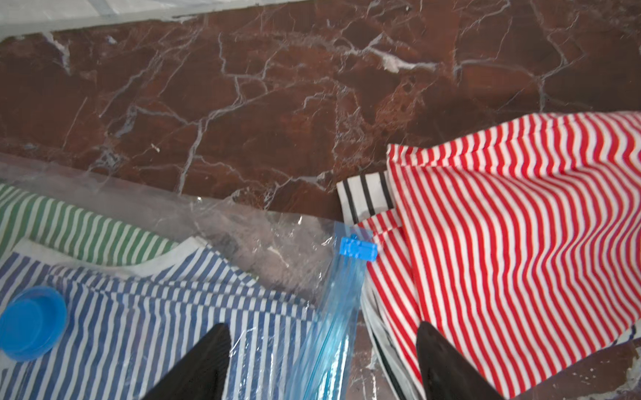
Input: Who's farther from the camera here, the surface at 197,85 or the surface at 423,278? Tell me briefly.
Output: The surface at 197,85, by depth.
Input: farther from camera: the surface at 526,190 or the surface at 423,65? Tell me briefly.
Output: Looks like the surface at 423,65.
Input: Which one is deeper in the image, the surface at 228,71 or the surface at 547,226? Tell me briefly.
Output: The surface at 228,71.
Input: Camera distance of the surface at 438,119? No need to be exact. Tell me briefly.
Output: About 28 centimetres.
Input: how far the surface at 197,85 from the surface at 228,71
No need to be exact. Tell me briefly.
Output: They're about 4 centimetres apart.
